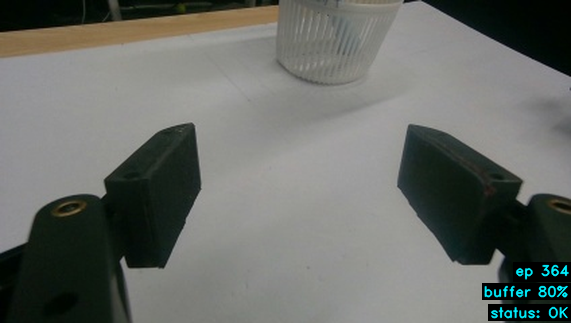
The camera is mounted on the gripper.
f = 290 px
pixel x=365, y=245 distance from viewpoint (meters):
0.213
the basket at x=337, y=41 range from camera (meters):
0.303
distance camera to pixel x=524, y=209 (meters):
0.071
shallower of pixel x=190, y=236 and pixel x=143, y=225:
pixel x=143, y=225
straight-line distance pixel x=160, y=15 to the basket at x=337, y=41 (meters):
1.921
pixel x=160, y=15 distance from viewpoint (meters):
1.833
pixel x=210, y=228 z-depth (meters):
0.201
